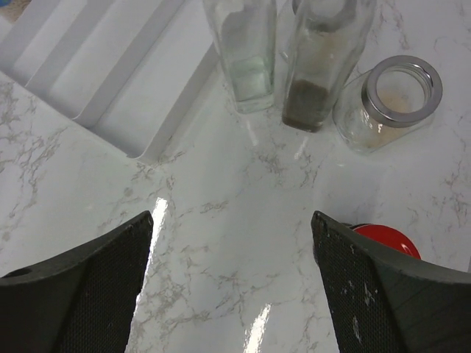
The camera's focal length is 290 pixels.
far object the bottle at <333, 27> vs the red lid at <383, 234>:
the red lid
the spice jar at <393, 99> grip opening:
7.2 cm
